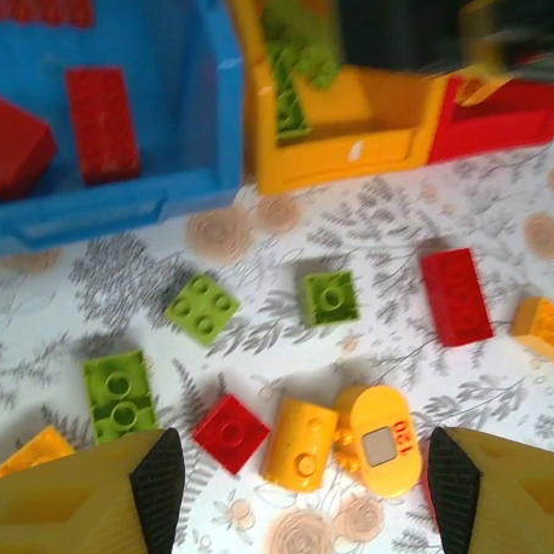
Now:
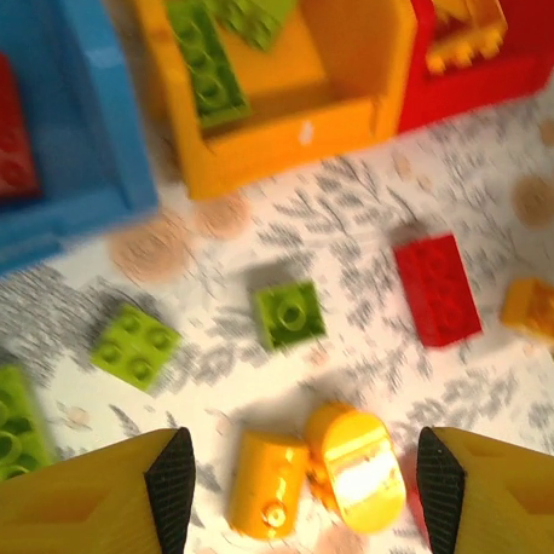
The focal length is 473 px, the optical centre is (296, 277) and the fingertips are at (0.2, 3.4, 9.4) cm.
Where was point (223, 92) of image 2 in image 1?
[292, 117]
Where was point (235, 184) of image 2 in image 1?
[295, 188]
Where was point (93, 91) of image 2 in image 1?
[214, 88]
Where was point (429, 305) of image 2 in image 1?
[448, 311]
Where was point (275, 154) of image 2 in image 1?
[329, 166]
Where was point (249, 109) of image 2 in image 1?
[312, 131]
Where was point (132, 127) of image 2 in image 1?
[236, 120]
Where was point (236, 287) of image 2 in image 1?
[285, 275]
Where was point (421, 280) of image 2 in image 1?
[443, 287]
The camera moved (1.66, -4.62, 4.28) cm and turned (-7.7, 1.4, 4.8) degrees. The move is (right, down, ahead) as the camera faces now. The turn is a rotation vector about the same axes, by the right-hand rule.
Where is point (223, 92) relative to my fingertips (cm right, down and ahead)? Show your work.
Match in image 1: (292, 117)
Lens distortion: small
With the camera's turn undone = (292, 117) rotated by (7.7, -1.4, -4.8) degrees = (263, 44)
Parallax in y = 44 − 92 = -48 px
Pixels from centre = 44 − 277 = -233 px
Depth = (focal length × move down − pixels from centre × move ahead) / parallax = (473 × (-4.62) − (-233) × 4.28) / (-48) = (-2185.26 − (-997.24)) / (-48) = -1188.02 / (-48) = 24.8 cm
Right of the camera = (x − centre x) × depth / focal length = (223 − 296) × 24.8 / 473 = -3.8 cm
Down from the camera = (y − centre y) × depth / focal length = (92 − 277) × 24.8 / 473 = -9.7 cm
From the fingertips = (right, down, depth) − fingertips = (-3.8, -9.7, 24.8) − (0.2, 3.4, 9.4) = (-4.0, -13.1, 15.4) cm
Between the fingers? no
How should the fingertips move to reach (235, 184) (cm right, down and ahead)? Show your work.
Match in image 1: (295, 188)
Lens distortion: small
With the camera's turn undone = (295, 188) rotated by (7.7, -1.4, -4.8) degrees = (273, 121)
Parallax in y = 121 − 184 = -63 px
Pixels from centre = 121 − 277 = -156 px
Depth = (focal length × move down − pixels from centre × move ahead) / parallax = (473 × (-4.62) − (-156) × 4.28) / (-63) = (-2185.26 − (-667.68)) / (-63) = -1517.58 / (-63) = 24.1 cm
Right of the camera = (x − centre x) × depth / focal length = (235 − 296) × 24.1 / 473 = -3.1 cm
Down from the camera = (y − centre y) × depth / focal length = (184 − 277) × 24.1 / 473 = -4.7 cm
From the fingertips = (right, down, depth) − fingertips = (-3.1, -4.7, 24.1) − (0.2, 3.4, 9.4) = (-3.3, -8.1, 14.7) cm
Between the fingers? no
